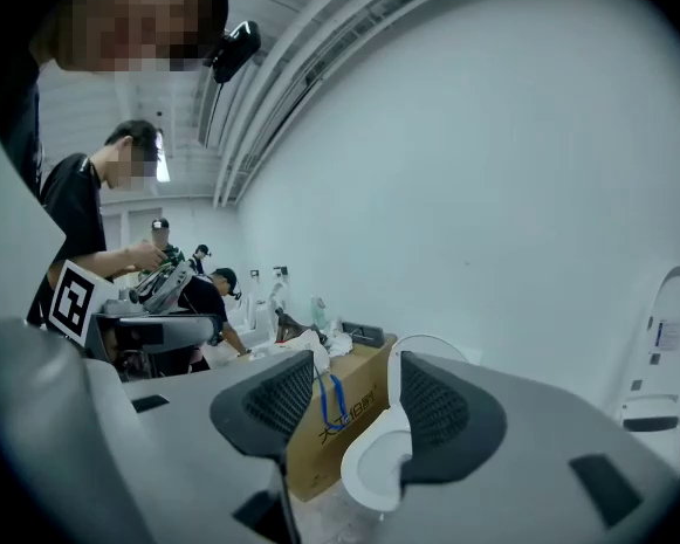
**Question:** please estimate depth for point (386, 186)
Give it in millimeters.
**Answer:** around 869 millimeters

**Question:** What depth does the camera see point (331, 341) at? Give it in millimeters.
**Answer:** around 963 millimeters

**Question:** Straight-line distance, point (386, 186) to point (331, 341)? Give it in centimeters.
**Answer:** around 90.2 centimeters

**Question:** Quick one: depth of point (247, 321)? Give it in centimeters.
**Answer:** around 245.5 centimeters

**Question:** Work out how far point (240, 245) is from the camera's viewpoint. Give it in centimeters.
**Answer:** around 388.9 centimeters

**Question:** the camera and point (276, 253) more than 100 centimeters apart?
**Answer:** yes

